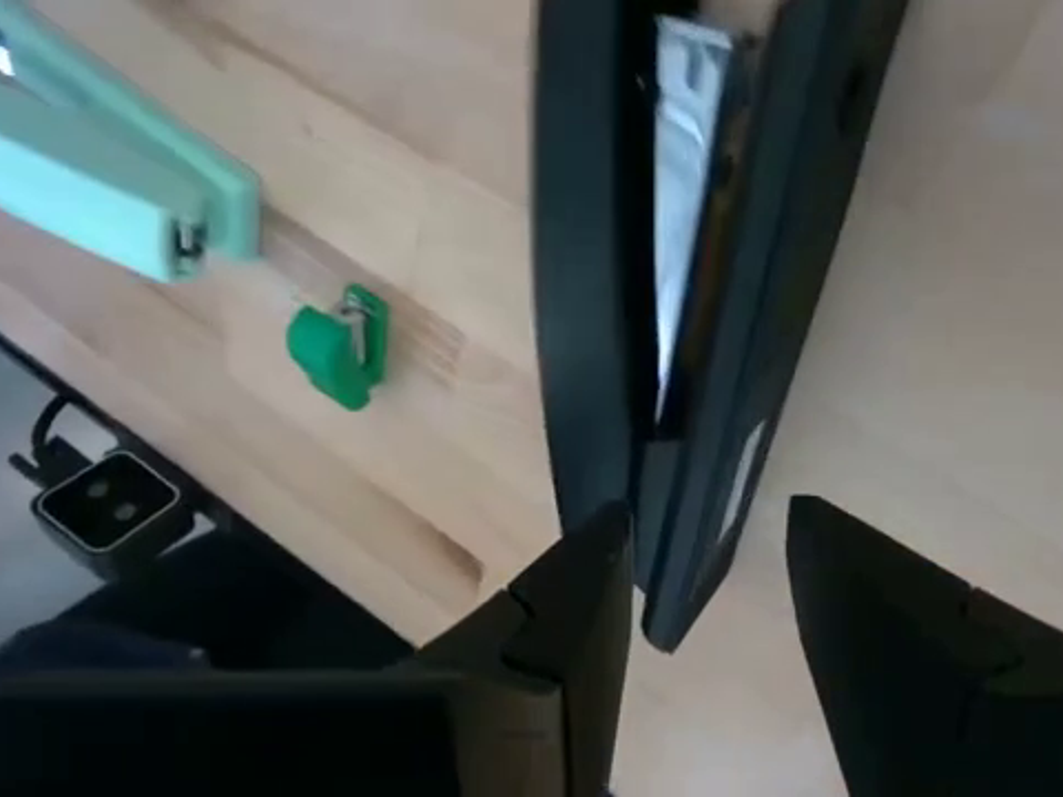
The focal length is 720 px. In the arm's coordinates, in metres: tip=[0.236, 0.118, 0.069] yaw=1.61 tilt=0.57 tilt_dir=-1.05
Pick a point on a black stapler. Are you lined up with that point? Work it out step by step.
Black stapler: at (689, 288)
Where the gripper would land: (831, 339)
Gap right in the image ≈ -0.020 m
Gap up in the image ≈ 0.021 m
Image right, in the arm's axes = (cos(yaw), sin(yaw)) = (cos(1.61), sin(1.61)) = (-0.039, 0.999)
Image up, in the arm's axes = (-sin(yaw), cos(yaw)) = (-0.999, -0.039)
Move = gap right × image right + gap up × image up = -0.020 × (-0.039, 0.999) + 0.021 × (-0.999, -0.039) = (-0.020, -0.021) m
Goal = tip + move = (0.236, 0.118) + (-0.020, -0.021) = (0.216, 0.097) m
Length of the move = √((-0.020)² + (-0.021)²) = 0.029 m
Lined up (within 0.02 m)? 0.029 ≥ 0.02, so no
